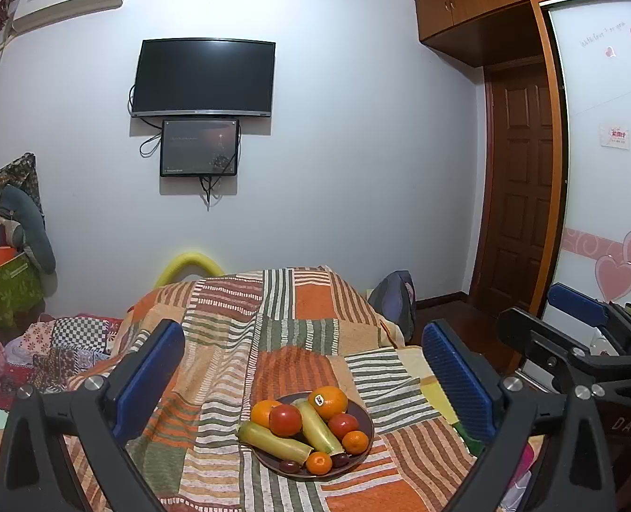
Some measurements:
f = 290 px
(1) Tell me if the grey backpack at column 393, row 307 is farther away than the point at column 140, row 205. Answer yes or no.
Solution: yes
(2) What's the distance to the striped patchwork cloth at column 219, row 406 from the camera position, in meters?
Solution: 0.43 meters
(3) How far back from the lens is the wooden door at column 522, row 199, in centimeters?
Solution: 165 centimeters
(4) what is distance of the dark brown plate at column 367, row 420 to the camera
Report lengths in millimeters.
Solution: 411 millimeters
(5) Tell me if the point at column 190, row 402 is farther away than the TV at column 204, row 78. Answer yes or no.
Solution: no
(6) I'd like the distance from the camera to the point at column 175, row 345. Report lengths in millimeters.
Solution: 102 millimeters
